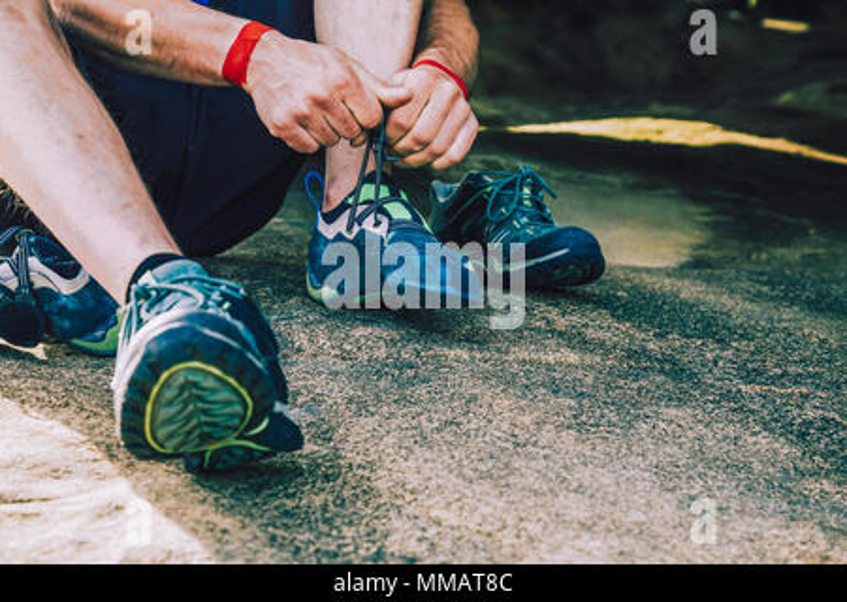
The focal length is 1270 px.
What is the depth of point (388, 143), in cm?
124.8
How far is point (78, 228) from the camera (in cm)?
101.4
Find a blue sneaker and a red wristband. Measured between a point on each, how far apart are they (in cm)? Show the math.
Blue sneaker: pixel (196, 367), depth ~ 89.2 cm
Red wristband: pixel (243, 53), depth ~ 117.3 cm
Gap in the image plane ~ 27.6 cm
Depth gap = 117.3 - 89.2 = 28.1 cm
Distance = sqrt(gap in the image plane**2 + depth gap**2) = sqrt(27.6**2 + 28.1**2) = 39.4 cm
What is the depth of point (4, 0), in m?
1.049
